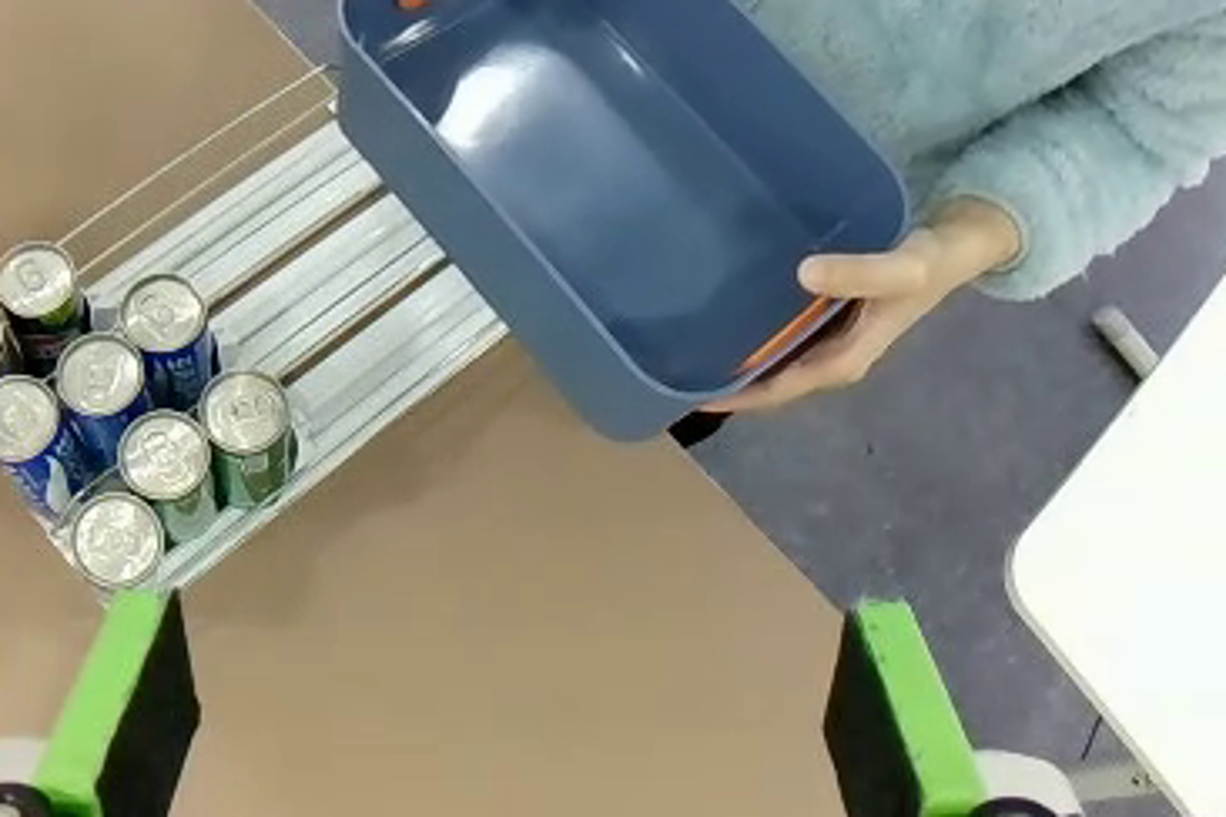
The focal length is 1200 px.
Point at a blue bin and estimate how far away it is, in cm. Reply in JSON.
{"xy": [621, 162], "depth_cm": 70.2}
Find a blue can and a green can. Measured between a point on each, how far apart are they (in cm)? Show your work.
Blue can: pixel (102, 393), depth: about 66.0 cm
Green can: pixel (249, 430), depth: about 66.7 cm
Offset across the image: about 8.7 cm
Depth offset = 66.7 - 66.0 = 0.7 cm
Straight-line distance = sqrt(offset across the image^2 + depth offset^2) = sqrt(8.7^2 + 0.7^2) = 8.7 cm
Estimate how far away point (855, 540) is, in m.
1.794
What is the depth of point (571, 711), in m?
0.760
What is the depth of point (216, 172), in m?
0.890
